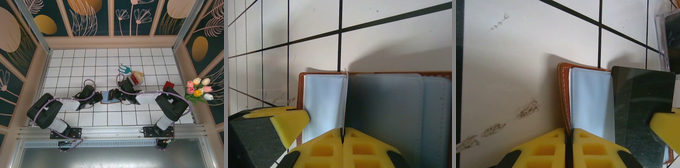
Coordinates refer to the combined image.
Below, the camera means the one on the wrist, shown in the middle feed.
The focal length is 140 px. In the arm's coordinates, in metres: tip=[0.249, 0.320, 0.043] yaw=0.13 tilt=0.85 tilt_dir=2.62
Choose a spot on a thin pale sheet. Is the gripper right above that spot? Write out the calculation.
Thin pale sheet: at (345, 101)
Where the gripper would land: (362, 128)
Gap right in the image ~ -0.013 m
Gap up in the image ~ 0.021 m
Image right, in the arm's axes = (cos(yaw), sin(yaw)) = (cos(0.13), sin(0.13)) = (0.992, 0.130)
Image up, in the arm's axes = (-sin(yaw), cos(yaw)) = (-0.130, 0.992)
Move = gap right * image right + gap up * image up = -0.013 * (0.992, 0.130) + 0.021 * (-0.130, 0.992) = (-0.016, 0.019) m
Target = tip + move = (0.249, 0.320) + (-0.016, 0.019) = (0.233, 0.339) m
Length of the move = sqrt((-0.016)**2 + 0.019**2) = 0.025 m
Lined up (within 0.02 m)? 0.025 >= 0.02, so no
